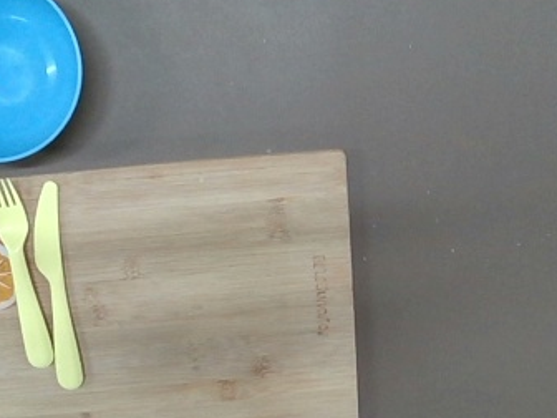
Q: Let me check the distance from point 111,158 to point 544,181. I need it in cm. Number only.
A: 35.7
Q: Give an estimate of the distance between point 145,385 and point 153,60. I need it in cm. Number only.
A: 26.8
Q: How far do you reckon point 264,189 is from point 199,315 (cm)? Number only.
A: 11.7
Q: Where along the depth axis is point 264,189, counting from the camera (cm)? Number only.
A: 51.4
